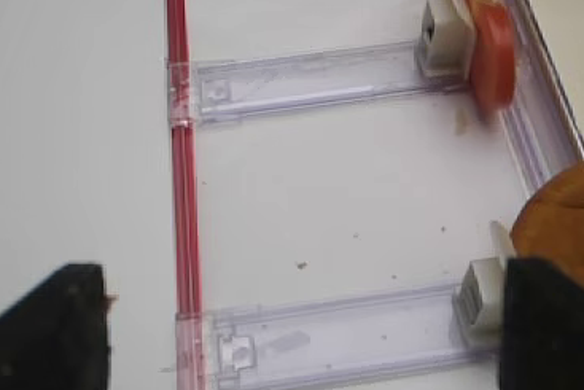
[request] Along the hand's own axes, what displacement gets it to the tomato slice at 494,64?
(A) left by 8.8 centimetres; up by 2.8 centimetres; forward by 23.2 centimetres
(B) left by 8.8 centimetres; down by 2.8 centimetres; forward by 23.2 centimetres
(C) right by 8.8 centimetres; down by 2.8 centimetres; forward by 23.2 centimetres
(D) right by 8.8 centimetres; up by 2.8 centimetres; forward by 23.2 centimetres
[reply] C
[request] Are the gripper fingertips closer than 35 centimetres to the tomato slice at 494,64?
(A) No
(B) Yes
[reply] B
